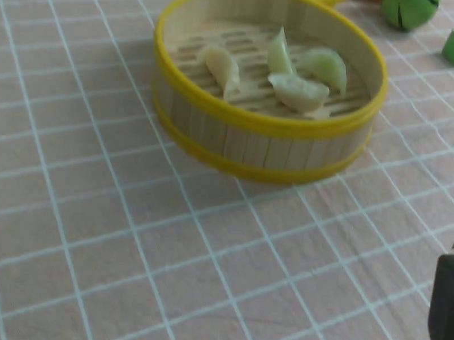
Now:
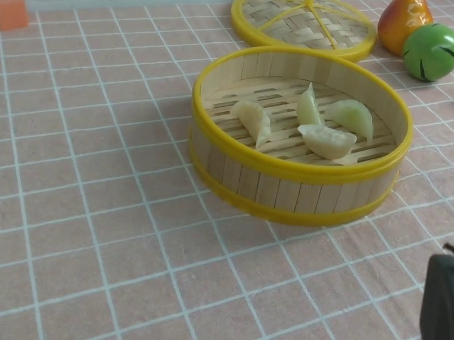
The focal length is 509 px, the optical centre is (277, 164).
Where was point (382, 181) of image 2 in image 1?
[355, 137]
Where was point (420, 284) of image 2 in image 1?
[389, 245]
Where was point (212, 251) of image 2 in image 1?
[178, 209]
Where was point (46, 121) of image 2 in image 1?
out of view
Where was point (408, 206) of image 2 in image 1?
[380, 164]
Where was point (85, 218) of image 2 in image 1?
[41, 170]
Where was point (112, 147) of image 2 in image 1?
[69, 92]
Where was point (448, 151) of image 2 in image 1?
[423, 106]
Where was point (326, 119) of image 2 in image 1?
[298, 68]
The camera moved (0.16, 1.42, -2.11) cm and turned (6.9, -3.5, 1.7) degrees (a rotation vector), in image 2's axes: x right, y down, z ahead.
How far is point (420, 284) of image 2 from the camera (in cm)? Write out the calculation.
Match in image 1: (389, 245)
Lens distortion: small
Corrected for the turn = (389, 245) rotated by (-6.9, 3.5, -1.7) degrees = (429, 307)
Shift in y = 307 - 284 = 23 px
Pixels from centre = 307 - 164 = 143 px
Depth = (focal length * move down - pixels from centre * move ahead) / shift = (509 * 1.42 - 143 * (-2.11)) / 23 = (722.78 - (-301.73)) / 23 = 1024.51 / 23 = 44.5 cm
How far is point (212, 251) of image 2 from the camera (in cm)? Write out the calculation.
Match in image 1: (178, 209)
Lens distortion: small
Corrected for the turn = (178, 209) rotated by (-6.9, 3.5, -1.7) degrees = (211, 273)
Shift in y = 273 - 251 = 22 px
Pixels from centre = 273 - 164 = 109 px
Depth = (focal length * move down - pixels from centre * move ahead) / shift = (509 * 1.42 - 109 * (-2.11)) / 22 = (722.78 - (-229.99)) / 22 = 952.77 / 22 = 43.3 cm
